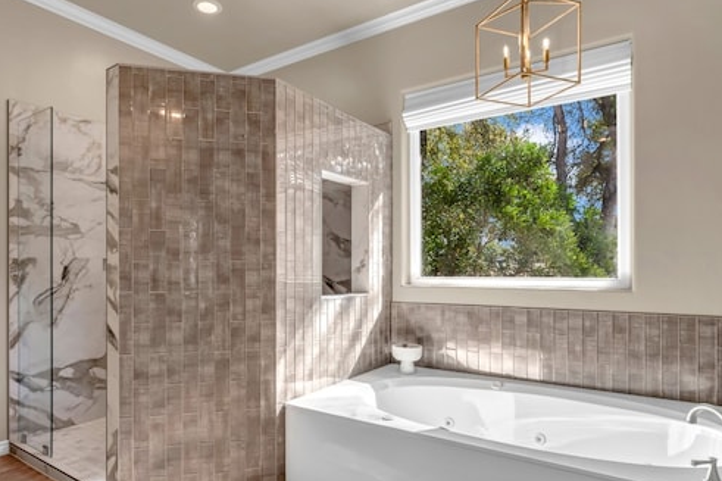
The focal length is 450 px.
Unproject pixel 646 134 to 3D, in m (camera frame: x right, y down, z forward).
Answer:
(1.41, -0.52, 2.33)

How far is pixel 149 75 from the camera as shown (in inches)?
78.6

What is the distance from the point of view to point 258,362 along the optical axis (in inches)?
82.6

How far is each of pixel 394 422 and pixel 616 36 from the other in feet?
7.28

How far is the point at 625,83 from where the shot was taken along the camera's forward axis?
7.86 feet

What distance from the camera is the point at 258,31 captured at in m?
3.22

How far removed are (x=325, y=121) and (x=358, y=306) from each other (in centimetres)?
110

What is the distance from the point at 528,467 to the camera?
5.17 ft

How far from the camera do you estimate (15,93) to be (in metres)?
2.57

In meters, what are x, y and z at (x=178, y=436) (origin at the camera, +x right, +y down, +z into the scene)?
(-0.83, 0.89, 1.96)

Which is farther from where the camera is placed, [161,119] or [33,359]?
[33,359]

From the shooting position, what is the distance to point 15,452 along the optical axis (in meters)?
2.43

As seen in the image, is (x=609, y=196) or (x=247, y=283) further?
(x=609, y=196)

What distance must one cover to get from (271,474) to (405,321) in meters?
1.29

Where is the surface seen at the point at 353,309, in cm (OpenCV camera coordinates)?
(-5, 42, 269)

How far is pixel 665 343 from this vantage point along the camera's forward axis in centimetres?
226

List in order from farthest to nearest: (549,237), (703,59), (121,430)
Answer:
(549,237), (703,59), (121,430)

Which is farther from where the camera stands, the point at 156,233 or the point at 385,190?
the point at 385,190

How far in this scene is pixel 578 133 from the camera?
8.54 ft

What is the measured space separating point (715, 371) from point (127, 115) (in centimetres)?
293

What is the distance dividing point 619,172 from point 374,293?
4.96 feet

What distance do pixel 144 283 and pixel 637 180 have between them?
2.43 meters

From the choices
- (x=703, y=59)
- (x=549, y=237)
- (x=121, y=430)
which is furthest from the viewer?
(x=549, y=237)
